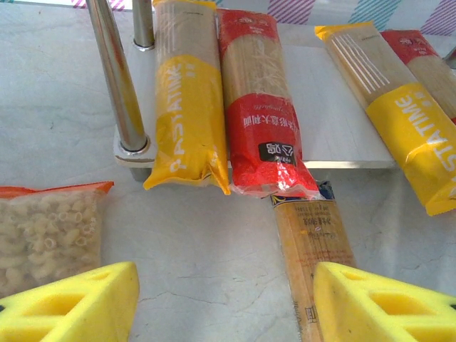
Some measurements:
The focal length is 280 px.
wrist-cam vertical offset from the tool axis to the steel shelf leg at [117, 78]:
4.5 cm up
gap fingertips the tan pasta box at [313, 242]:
22.6 cm
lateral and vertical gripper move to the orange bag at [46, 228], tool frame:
16.1 cm to the left; 8.4 cm down
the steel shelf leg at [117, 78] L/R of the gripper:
Left
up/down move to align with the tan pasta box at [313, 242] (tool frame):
12.4 cm down
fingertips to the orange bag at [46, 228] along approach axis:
13.6 cm
